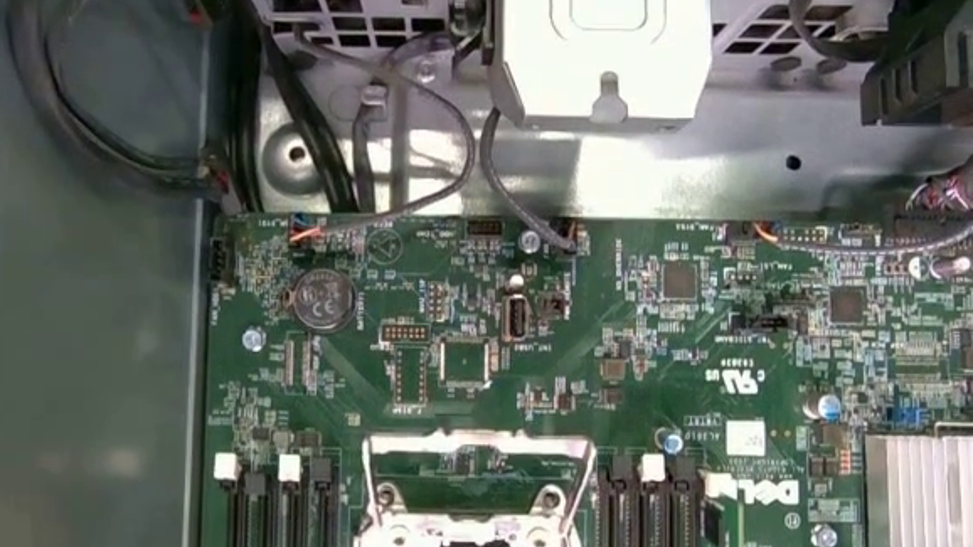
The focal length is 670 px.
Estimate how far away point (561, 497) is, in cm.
22.4
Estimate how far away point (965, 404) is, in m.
0.226
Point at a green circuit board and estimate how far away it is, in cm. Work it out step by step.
Pixel: (691, 334)
Opposite edges: (204, 440), (862, 452)
Span in pixels = √((862 − 204)² + (452 − 440)²) = 658 px
True span ≈ 22.5 cm
Distance from the camera = focal length × true span ÷ span in pixels = 670 × 22.5 ÷ 658 = 22.9 cm
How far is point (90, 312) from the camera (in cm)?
15.7
